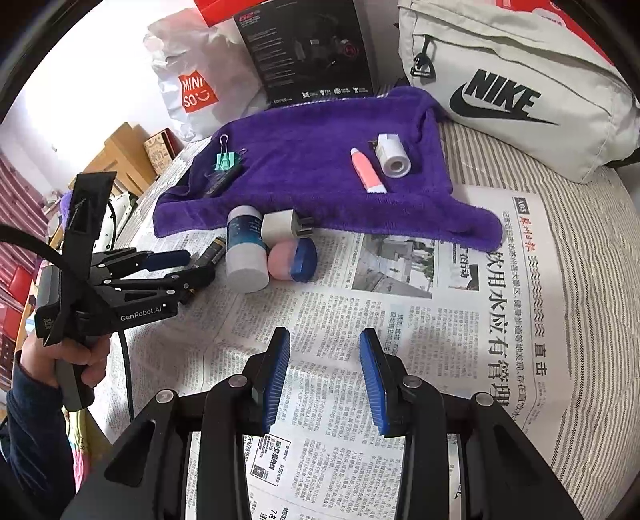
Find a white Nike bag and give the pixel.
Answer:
(520,92)

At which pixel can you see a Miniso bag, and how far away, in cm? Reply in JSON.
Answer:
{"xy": [188, 88], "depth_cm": 31.2}

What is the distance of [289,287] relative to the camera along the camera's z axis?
0.198m

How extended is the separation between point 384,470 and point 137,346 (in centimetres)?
25.8

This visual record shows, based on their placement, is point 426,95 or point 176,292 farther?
point 426,95

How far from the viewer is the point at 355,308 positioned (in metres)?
0.175

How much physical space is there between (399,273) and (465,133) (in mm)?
235

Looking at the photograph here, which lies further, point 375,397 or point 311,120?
point 311,120

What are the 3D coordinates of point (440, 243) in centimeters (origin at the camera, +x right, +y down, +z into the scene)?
(9.3, -2.3, 18.3)

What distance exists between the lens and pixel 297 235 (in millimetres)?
207

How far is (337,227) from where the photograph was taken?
0.211 m

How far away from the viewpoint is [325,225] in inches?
8.48

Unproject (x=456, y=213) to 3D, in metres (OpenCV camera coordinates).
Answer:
(0.094, -0.042, 0.156)

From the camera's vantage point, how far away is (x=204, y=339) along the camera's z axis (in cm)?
18.8

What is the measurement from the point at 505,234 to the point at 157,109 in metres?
0.961

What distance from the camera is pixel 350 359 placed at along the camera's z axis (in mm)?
153

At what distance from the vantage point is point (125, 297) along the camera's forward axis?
13.1 cm

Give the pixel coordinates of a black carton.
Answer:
[312,48]

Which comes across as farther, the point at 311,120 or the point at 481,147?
the point at 311,120

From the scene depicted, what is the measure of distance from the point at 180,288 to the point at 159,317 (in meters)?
0.037
